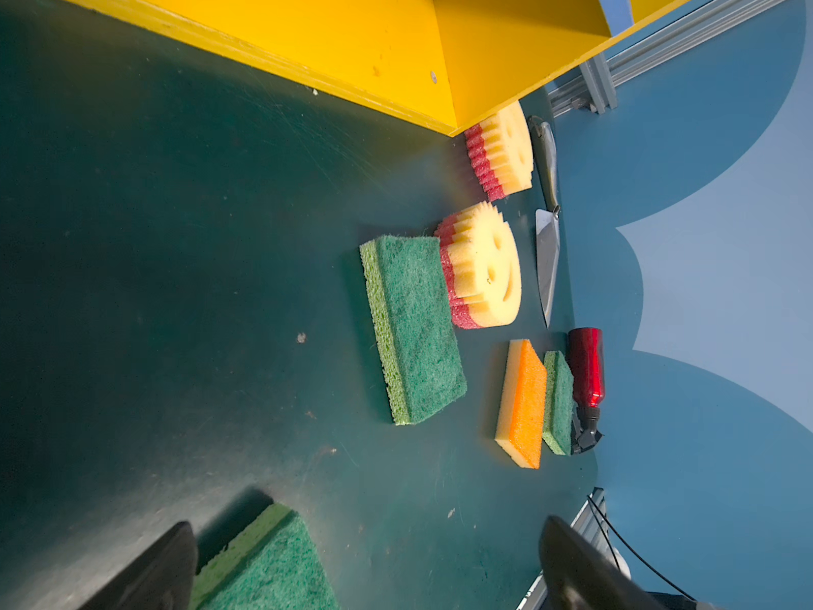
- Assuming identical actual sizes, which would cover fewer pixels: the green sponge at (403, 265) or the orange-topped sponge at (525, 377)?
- the orange-topped sponge
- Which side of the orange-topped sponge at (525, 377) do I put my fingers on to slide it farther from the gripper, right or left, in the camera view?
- left
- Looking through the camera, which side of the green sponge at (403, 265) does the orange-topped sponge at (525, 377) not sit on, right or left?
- left
